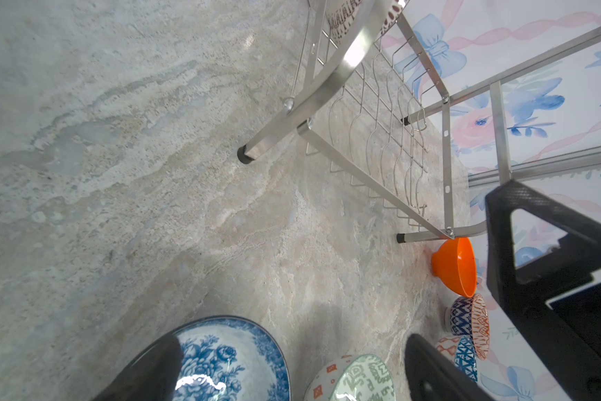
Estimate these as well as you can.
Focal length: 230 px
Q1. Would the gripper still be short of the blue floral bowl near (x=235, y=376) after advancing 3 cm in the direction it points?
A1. yes

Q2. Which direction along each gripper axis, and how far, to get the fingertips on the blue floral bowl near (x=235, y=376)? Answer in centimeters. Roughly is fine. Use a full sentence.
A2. Using the gripper's own axes, the move from the fingertips to the blue floral bowl near (x=235, y=376) is 5 cm left, 10 cm down and 5 cm forward.

